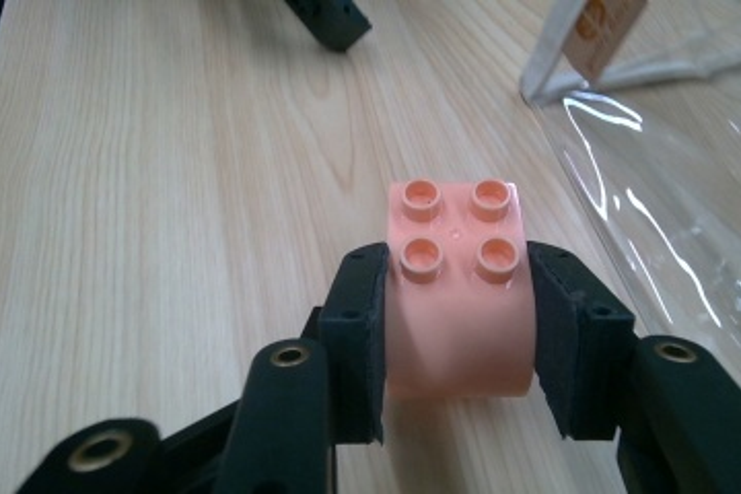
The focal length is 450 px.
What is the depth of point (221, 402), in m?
0.115
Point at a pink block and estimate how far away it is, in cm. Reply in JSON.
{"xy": [460, 299], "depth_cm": 8.1}
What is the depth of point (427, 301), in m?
0.081
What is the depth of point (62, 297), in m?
0.129
